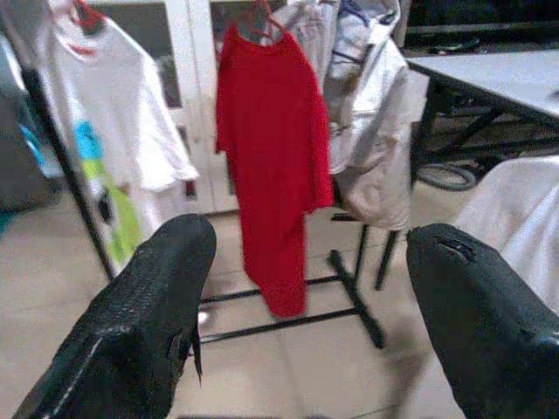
Q: Camera-to-pixel (430, 91) range (inches)?
A: I'd estimate 30.6in.
Q: What's the camera's distance to pixel (373, 25) (inches)?
A: 24.7in from the camera.
Q: Tell me how far it is between pixel (527, 360) and pixel (373, 25). [inches]
A: roughly 26.9in
Q: Verify: pixel (527, 360) has smaller depth from the camera than pixel (115, 169). True or false?
A: true
Q: Depth-wise, how much farther is pixel (348, 128) than pixel (162, 398) (inches)?
A: Estimated 23.3in.
Q: Quick one: depth of pixel (111, 209) (inches)?
A: Roughly 30.9in.
